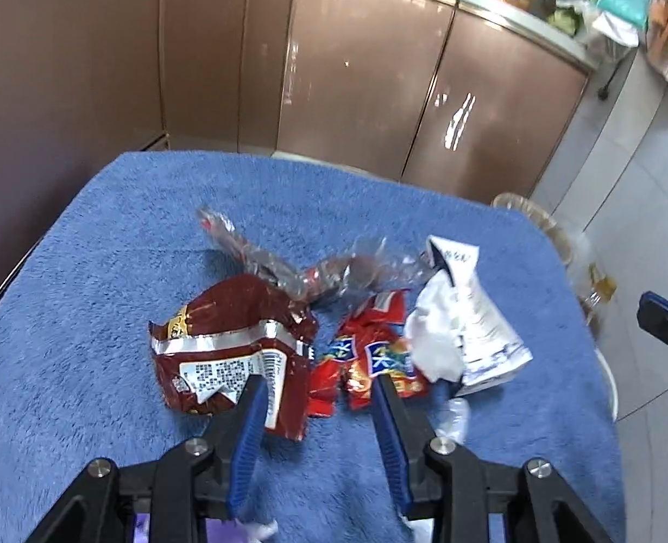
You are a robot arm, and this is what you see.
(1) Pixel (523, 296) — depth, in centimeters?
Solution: 30.0 cm.
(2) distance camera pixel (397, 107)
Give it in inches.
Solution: 36.7 in.
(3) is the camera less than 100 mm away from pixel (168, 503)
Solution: Yes.
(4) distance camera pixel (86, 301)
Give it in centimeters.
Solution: 20.8 cm.
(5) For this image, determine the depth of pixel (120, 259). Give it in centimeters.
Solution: 24.1 cm.
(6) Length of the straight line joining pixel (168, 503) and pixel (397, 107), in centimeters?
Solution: 106.8 cm.
